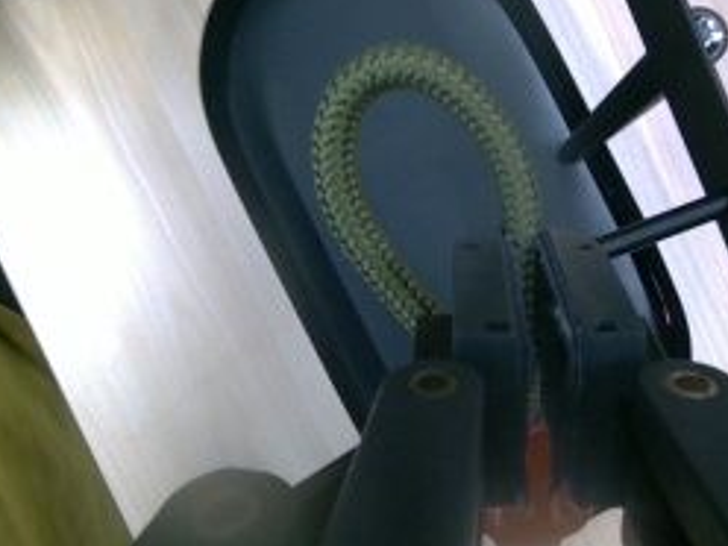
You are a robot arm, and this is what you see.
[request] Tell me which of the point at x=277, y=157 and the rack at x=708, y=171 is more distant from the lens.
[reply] point at x=277, y=157
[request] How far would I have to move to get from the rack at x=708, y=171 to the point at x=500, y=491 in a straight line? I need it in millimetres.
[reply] 77
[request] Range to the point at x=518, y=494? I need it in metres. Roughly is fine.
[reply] 0.08
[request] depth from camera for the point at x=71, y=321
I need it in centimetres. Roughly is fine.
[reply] 34
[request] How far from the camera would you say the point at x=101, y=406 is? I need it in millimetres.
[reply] 340
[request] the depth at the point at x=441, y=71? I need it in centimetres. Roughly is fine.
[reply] 10
